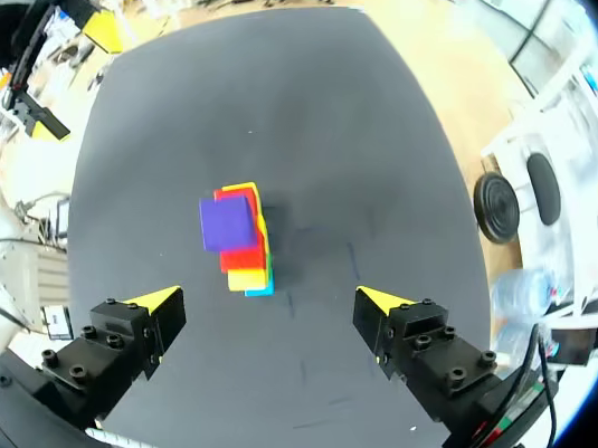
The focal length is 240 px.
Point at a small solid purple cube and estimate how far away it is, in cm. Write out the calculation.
Location: (227, 218)
Edges: (224, 199), (231, 249)
Apparent size = √((231 − 224)² + (249 − 199)²) = 50 px
Physical size ≈ 3.5 cm
Distance = focal length × physical size / apparent size = 240 × 3.5 / 50 = 16.8 cm
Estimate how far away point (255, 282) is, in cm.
18.4
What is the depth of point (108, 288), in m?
0.273
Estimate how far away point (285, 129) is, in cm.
32.3
